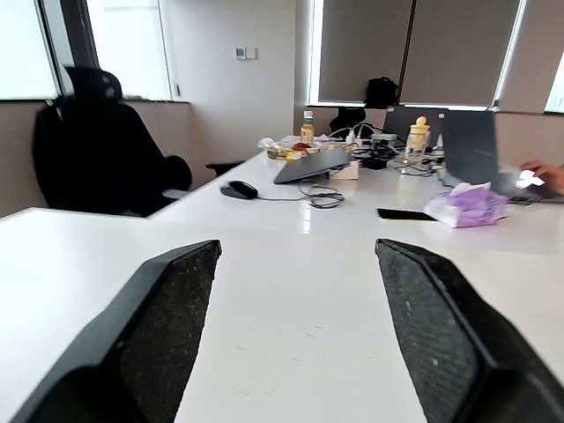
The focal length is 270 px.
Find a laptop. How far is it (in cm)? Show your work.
Location: (328, 162)
Opposite edges: (277, 175), (346, 156)
Span in the image = √((346 − 277)² + (175 − 156)²) = 72 px
True span ≈ 21.9 cm
Distance = focal length × true span / span in the image = 270 × 21.9 / 72 = 82.1 cm
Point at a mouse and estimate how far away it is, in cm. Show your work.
Location: (235, 189)
Opposite edges: (222, 186), (257, 193)
Span in the image = √((257 − 222)² + (193 − 186)²) = 36 px
True span ≈ 9.1 cm
Distance = focal length × true span / span in the image = 270 × 9.1 / 36 = 68.2 cm
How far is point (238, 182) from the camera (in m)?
0.660
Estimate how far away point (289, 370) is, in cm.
23.7
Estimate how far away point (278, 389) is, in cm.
22.2
